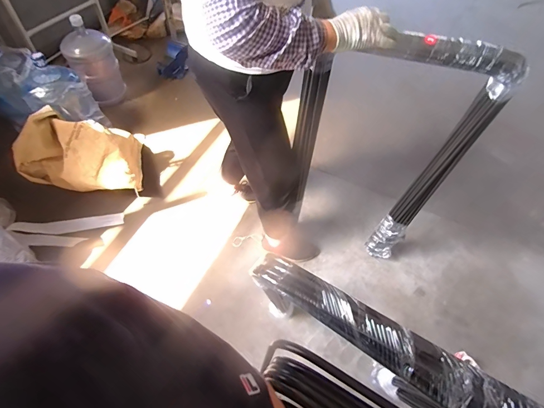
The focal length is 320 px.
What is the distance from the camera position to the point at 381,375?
1.134 metres

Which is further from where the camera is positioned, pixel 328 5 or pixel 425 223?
pixel 425 223

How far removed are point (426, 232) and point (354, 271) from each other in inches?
16.00

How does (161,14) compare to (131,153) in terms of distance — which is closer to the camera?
(131,153)

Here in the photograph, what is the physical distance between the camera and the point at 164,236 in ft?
5.155

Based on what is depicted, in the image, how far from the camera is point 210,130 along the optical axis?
1.851 m

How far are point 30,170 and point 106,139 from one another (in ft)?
1.199

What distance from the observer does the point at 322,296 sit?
42.2 cm

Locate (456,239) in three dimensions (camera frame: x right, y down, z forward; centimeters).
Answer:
(90.7, 17.8, 160.1)

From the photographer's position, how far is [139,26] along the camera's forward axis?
2.253 m

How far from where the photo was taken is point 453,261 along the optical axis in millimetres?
1536

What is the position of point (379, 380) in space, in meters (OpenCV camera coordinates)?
(0.374, 0.615, 1.124)

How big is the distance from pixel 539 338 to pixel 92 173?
2050mm

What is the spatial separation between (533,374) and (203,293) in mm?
1336

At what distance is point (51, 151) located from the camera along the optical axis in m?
1.435

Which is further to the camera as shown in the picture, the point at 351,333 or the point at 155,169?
the point at 155,169

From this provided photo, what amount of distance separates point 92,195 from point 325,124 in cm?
131.5

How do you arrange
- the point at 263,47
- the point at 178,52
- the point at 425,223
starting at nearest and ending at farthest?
the point at 263,47, the point at 425,223, the point at 178,52

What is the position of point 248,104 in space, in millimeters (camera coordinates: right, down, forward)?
(-67, -284, 910)

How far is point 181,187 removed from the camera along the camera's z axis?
1.665m

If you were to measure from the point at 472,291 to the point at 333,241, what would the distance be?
64.9cm

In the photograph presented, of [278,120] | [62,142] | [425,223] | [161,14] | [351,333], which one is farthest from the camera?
[161,14]

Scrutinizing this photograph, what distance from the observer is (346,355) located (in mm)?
1271
